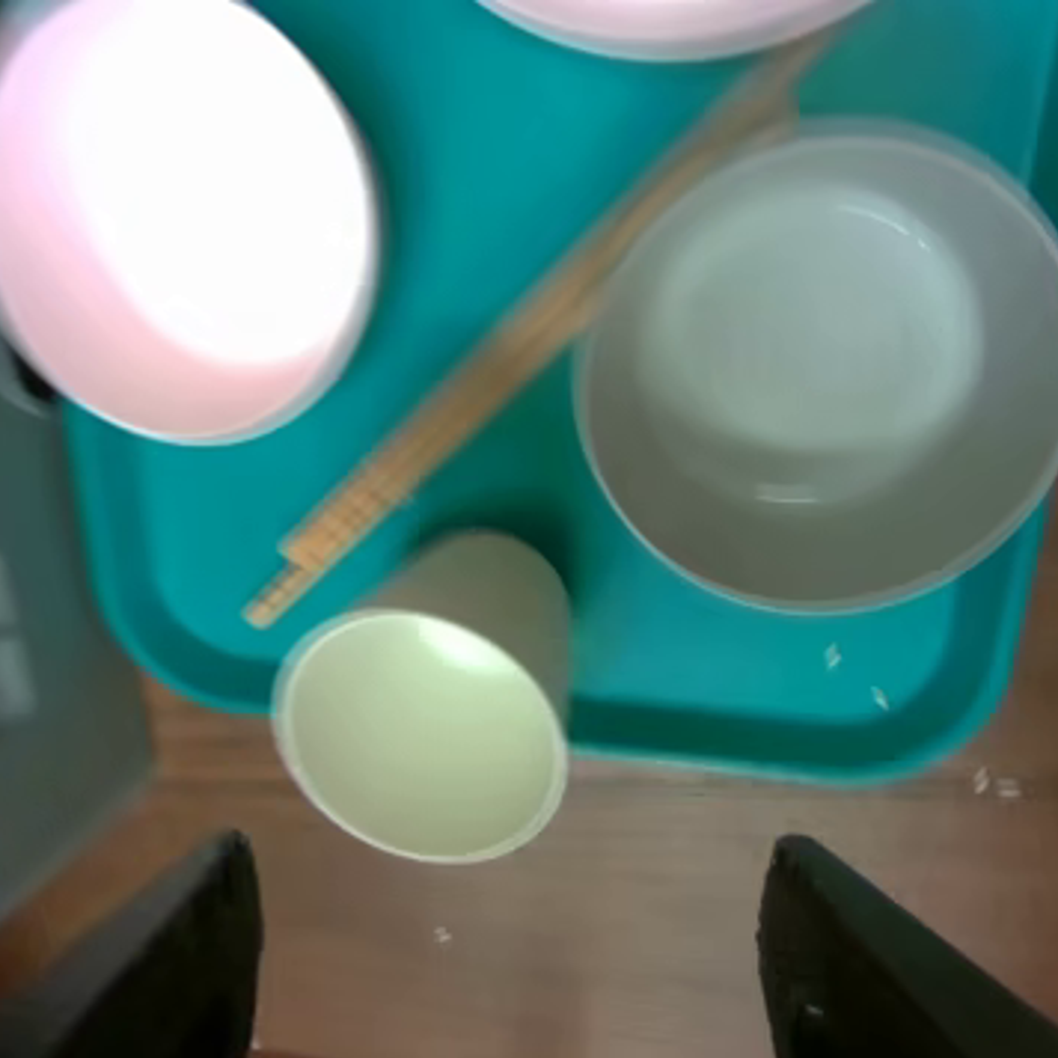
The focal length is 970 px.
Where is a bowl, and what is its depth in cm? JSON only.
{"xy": [827, 381], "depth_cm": 27.9}
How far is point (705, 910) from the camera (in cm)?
35.9
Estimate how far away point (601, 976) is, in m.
0.380
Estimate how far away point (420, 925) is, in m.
0.390
